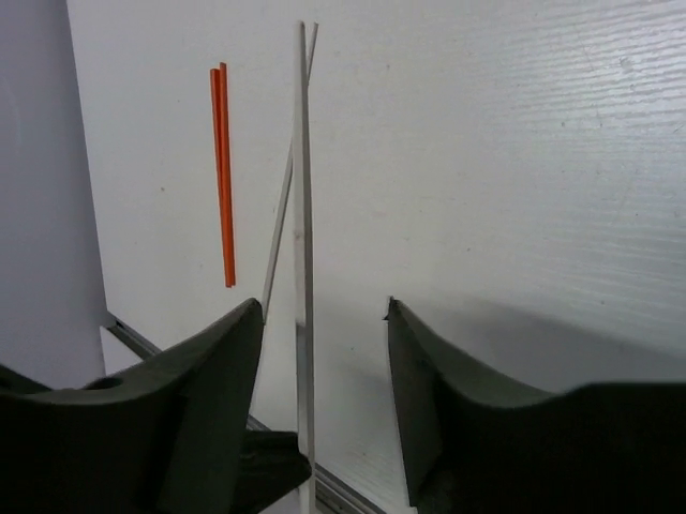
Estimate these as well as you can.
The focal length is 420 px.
### Depth of the surface at column 106, row 30 from the viewer?
approximately 49.2 centimeters

### Depth reading at the surface at column 60, row 277?
approximately 65.9 centimeters

### What's the depth of the surface at column 591, row 183 in this frame?
approximately 17.4 centimeters

